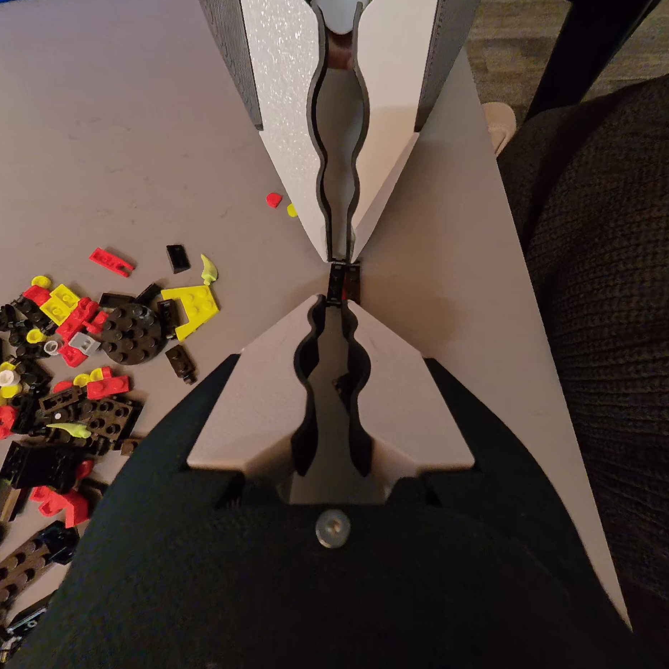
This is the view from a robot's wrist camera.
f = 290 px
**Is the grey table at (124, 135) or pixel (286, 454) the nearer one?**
pixel (286, 454)

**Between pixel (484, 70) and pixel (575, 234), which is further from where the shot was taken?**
pixel (484, 70)

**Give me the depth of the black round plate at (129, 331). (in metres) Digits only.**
0.152

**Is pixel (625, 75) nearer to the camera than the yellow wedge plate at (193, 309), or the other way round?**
yellow wedge plate at (193, 309)

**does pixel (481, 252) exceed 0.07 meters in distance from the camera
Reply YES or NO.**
YES.

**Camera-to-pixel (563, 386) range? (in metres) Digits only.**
0.152

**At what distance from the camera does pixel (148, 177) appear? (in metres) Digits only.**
0.181

